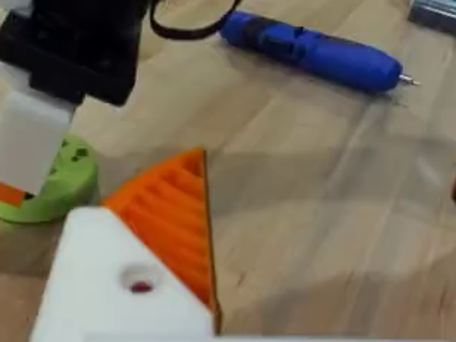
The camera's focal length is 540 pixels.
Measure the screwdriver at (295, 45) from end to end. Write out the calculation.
Actual span: about 22.8 cm
Opposite edges: (226, 22), (414, 85)
Span in the image = sqrt((414 - 226)^2 + (85 - 22)^2) = 198 px
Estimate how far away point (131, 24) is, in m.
0.27
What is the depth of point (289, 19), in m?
0.71
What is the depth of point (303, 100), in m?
0.55
